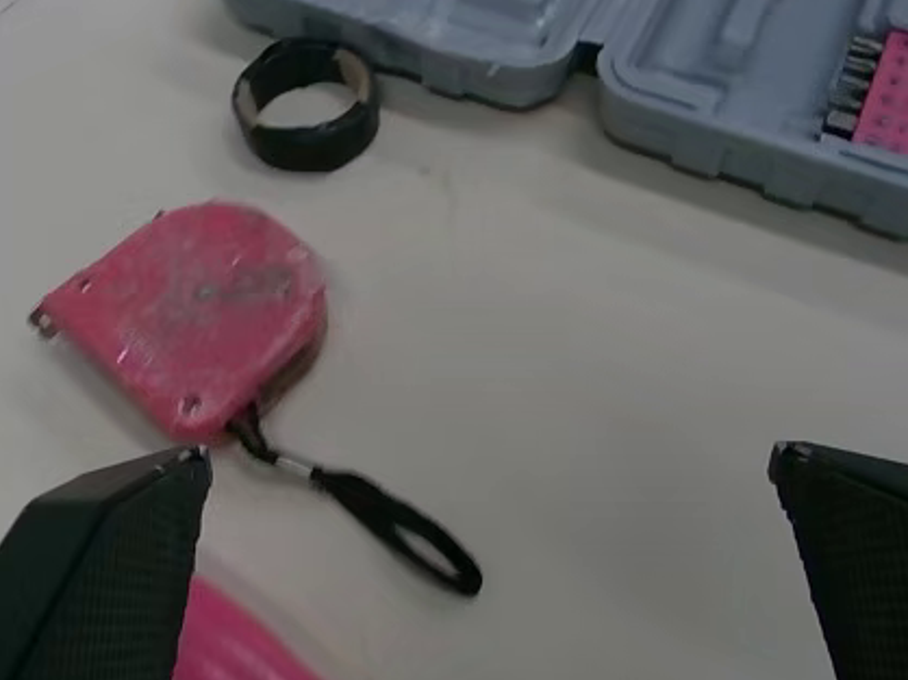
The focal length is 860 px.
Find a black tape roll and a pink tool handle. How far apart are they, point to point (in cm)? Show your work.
Black tape roll: at (292, 61), depth ≈ 26.4 cm
Pink tool handle: at (235, 668), depth ≈ 16.2 cm
Difference across the image ≈ 15.6 cm
Depth difference = 26.4 − 16.2 = 10.2 cm
Distance = √(difference across the image² + depth difference²) = √(15.6² + 10.2²) = 18.6 cm
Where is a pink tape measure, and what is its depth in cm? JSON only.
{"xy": [200, 316], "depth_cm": 20.6}
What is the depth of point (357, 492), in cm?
19.4
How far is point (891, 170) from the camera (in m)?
0.209
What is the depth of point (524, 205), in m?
0.231
